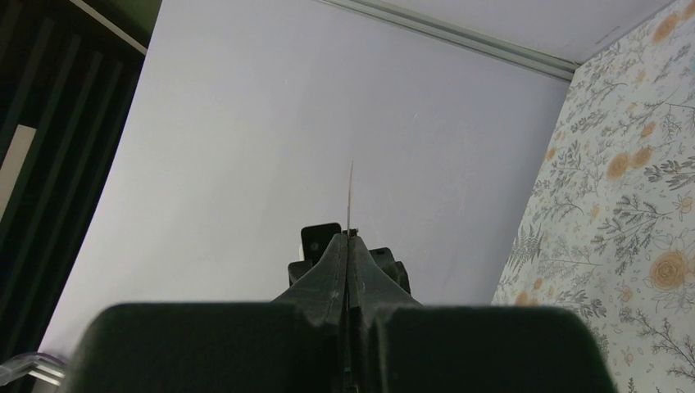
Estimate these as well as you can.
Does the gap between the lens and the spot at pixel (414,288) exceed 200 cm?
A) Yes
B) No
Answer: B) No
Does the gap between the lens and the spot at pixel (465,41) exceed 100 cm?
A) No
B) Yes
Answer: A) No
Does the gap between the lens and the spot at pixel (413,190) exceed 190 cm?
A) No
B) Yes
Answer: A) No
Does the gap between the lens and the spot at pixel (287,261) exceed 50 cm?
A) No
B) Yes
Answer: B) Yes
